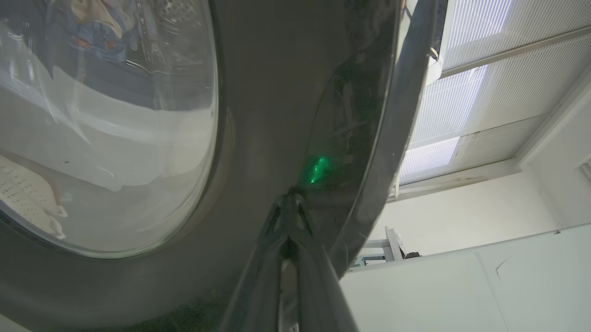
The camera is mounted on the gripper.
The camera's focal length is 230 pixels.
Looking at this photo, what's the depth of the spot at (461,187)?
Roughly 1774mm
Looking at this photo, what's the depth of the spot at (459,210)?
Roughly 1716mm
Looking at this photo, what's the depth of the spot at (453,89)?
Roughly 1379mm
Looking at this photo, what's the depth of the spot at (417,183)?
Roughly 1915mm
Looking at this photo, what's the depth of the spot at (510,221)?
Roughly 1557mm
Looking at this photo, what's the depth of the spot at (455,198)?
Roughly 1755mm
